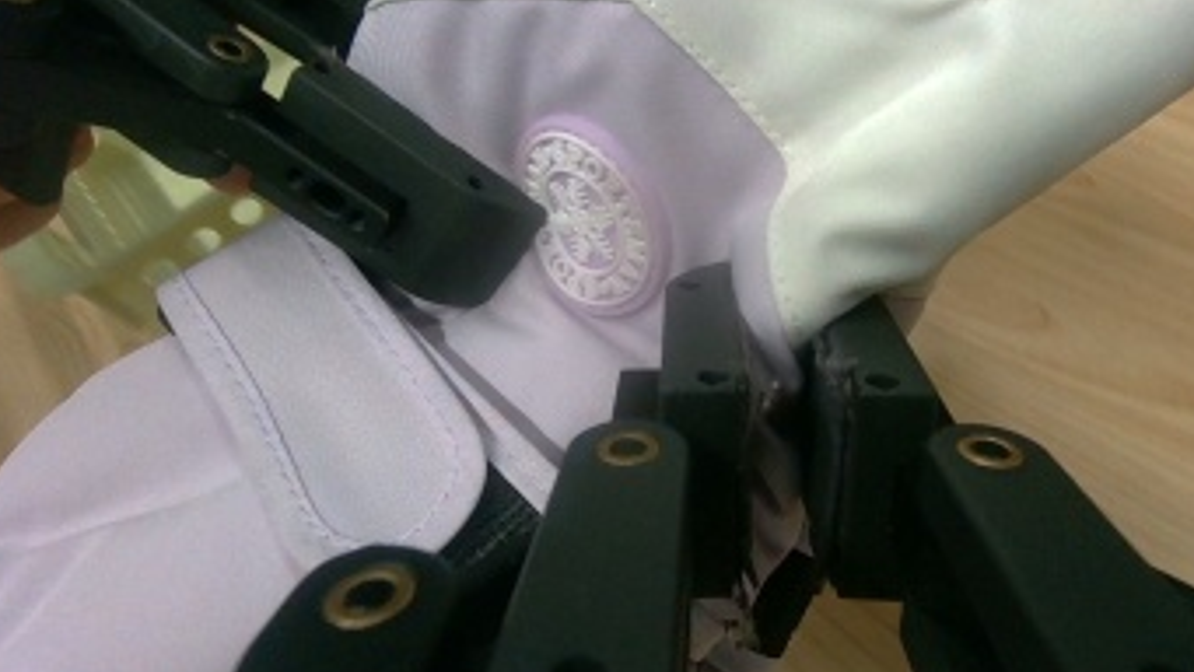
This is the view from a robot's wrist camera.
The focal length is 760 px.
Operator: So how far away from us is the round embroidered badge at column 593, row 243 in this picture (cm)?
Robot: 10.3 centimetres
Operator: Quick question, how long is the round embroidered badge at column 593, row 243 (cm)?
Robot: 2.5 centimetres
